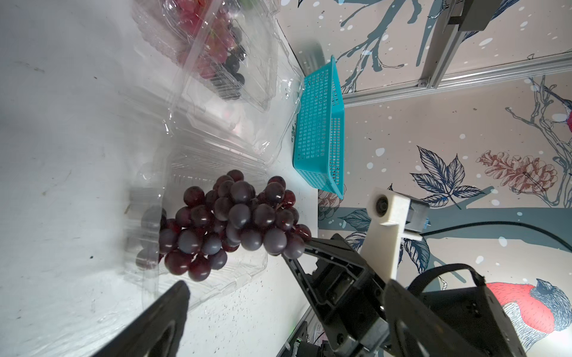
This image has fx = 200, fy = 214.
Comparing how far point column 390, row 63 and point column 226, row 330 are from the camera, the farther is point column 390, row 63.
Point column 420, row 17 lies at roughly 51.6 cm from the camera.
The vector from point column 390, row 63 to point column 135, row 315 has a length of 83.1 cm.
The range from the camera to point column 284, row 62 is 50.8 cm.
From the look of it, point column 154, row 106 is 19.9 cm from the camera.
